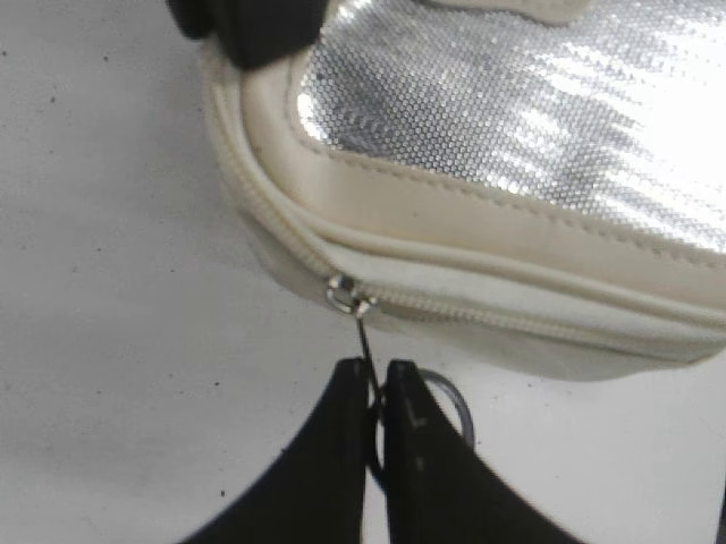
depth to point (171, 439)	223 millimeters
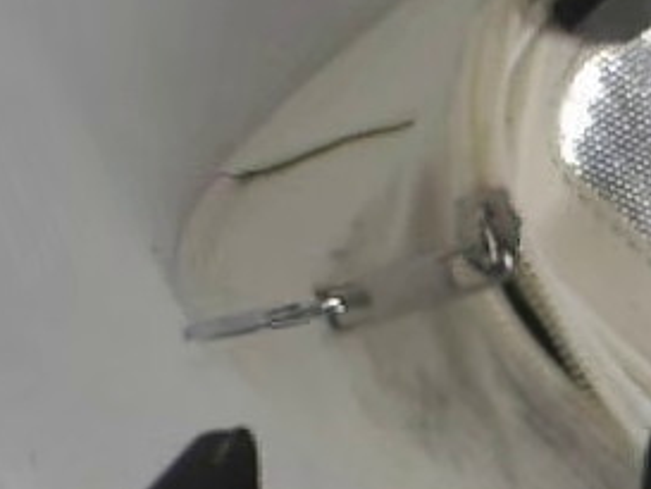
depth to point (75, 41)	277 millimeters
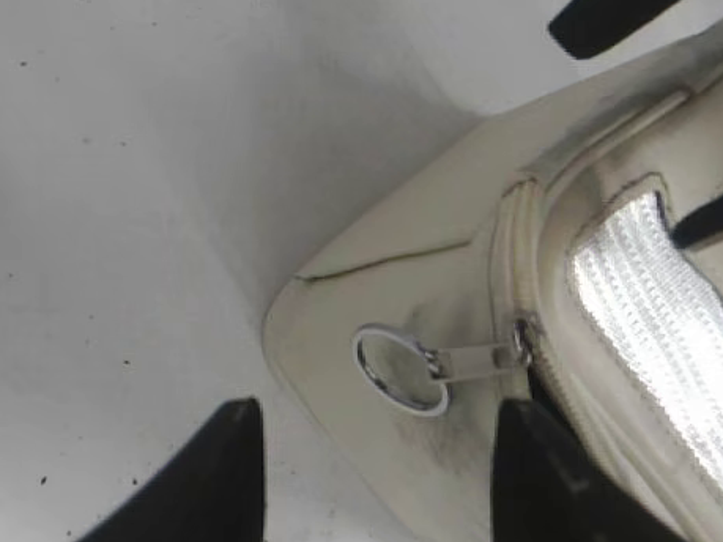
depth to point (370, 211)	312 millimeters
